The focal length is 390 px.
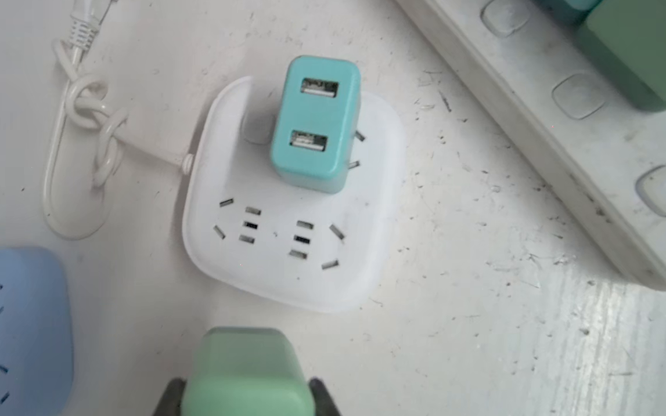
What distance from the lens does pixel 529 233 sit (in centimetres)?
20.2

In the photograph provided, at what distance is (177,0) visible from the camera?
0.744 ft

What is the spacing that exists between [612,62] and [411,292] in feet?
0.377

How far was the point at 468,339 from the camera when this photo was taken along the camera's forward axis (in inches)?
7.87

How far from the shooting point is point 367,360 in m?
0.202

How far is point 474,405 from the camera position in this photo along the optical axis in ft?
0.649

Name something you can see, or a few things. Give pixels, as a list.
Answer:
- green plug [242, 357]

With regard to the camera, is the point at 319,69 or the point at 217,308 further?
the point at 217,308

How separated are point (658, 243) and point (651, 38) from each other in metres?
0.067

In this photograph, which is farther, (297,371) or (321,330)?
(321,330)

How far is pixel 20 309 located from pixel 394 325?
19.7 centimetres

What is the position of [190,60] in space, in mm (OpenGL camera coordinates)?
(-88, 86, -222)

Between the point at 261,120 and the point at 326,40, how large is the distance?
0.214 ft

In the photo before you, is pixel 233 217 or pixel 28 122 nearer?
pixel 233 217

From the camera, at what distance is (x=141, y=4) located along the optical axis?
22.9 cm

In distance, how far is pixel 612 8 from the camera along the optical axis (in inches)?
5.91

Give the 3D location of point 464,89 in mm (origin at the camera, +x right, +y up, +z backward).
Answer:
(62, 56, -209)

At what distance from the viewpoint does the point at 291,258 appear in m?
0.178
